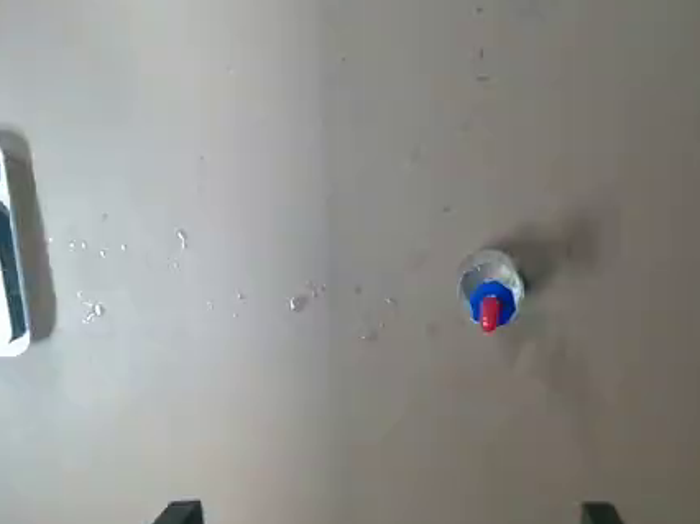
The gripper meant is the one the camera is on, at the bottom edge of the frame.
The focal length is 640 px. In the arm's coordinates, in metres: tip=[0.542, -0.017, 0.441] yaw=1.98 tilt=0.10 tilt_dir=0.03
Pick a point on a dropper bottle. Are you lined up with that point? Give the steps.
Dropper bottle: pixel (492, 296)
Going straight down, the gripper lands at: (441, 249)
Offset right in the picture ≈ 0.040 m
Offset up in the picture ≈ -0.019 m
Picture right, in the arm's axes = (cos(yaw), sin(yaw)) = (cos(1.98), sin(1.98)) = (-0.398, 0.917)
Picture up, in the arm's axes = (-sin(yaw), cos(yaw)) = (-0.917, -0.398)
Move = offset right · picture right + offset up · picture up = 0.040 · (-0.398, 0.917) + (-0.019) · (-0.917, -0.398) = (0.002, 0.044) m
Target = tip + move = (0.542, -0.017) + (0.002, 0.044) = (0.544, 0.027) m
Distance to move = √(0.002² + 0.044²) = 0.044 m
Lined up (within 0.02 m)? 0.044 ≥ 0.02, so no
